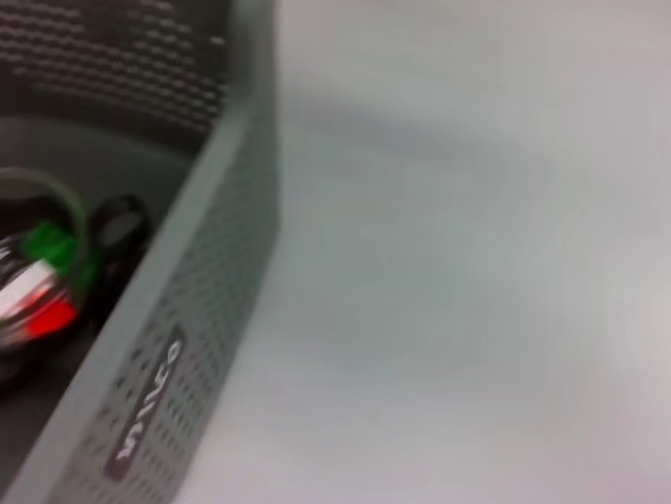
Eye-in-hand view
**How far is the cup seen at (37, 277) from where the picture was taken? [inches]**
11.2in

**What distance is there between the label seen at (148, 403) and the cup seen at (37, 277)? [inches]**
3.6in

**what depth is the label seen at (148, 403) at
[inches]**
9.3in

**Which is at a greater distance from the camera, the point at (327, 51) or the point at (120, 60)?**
The point at (327, 51)

